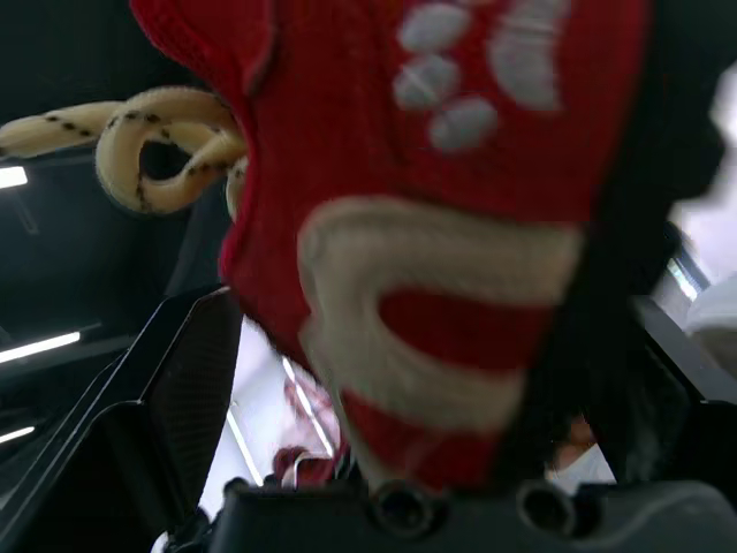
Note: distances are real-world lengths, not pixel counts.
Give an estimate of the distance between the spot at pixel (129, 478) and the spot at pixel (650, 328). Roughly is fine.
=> About 0.08 m
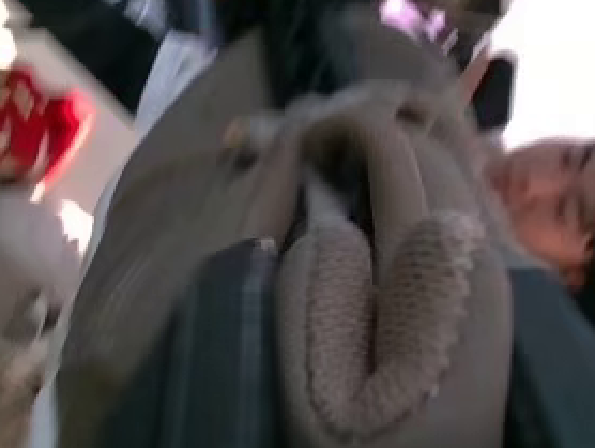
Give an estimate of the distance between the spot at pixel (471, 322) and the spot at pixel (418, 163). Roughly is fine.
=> About 0.03 m
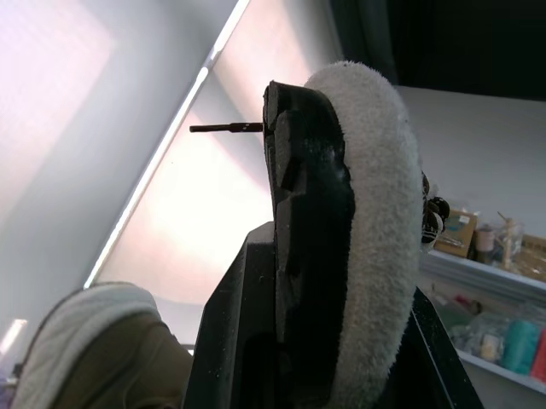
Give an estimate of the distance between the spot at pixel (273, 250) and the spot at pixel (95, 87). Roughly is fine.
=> About 1.01 m
